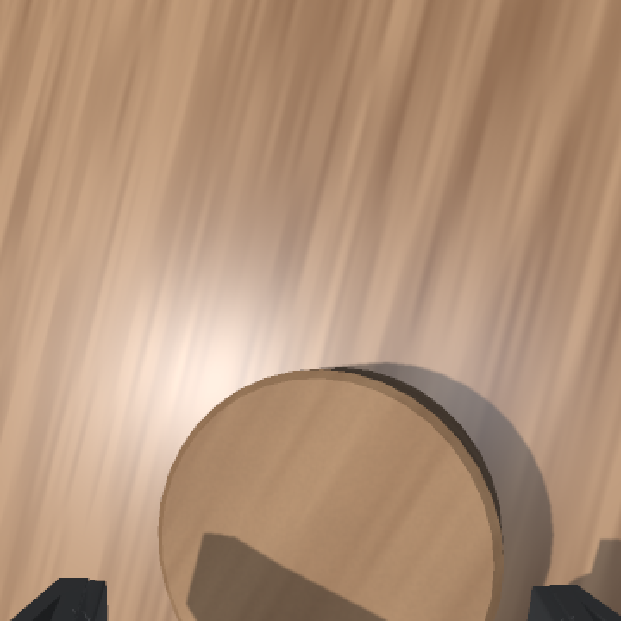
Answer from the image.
### How far away along the pointing direction is the spot at pixel (406, 547) from the gripper fingertips, in meters? No need to be exact.
0.01 meters.

### Does the extended centerline of the gripper come within 0.033 meters of the spot at pixel (406, 547)?
Yes.

### Please estimate the fingertips' distance from the cylinder at (330, 508). (Unit: meters) No need to be exact.
0.02 meters.

